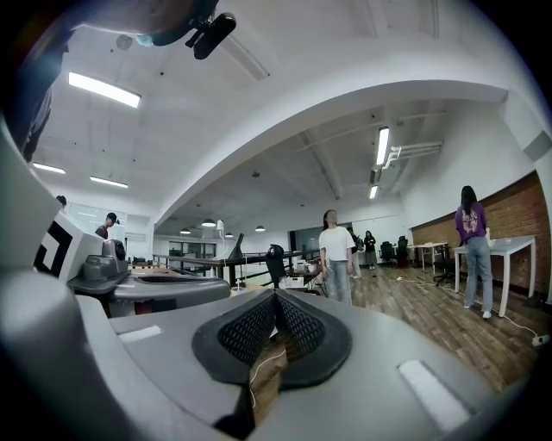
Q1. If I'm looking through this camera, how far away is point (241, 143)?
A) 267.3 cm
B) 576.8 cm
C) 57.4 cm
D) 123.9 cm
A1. D) 123.9 cm

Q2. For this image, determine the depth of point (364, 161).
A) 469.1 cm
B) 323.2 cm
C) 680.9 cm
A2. B) 323.2 cm

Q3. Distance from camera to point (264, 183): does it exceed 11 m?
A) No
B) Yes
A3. A) No

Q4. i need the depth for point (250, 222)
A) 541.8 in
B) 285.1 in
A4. B) 285.1 in

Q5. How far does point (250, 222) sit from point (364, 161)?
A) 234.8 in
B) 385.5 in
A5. A) 234.8 in

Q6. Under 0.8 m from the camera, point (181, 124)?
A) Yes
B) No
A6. B) No

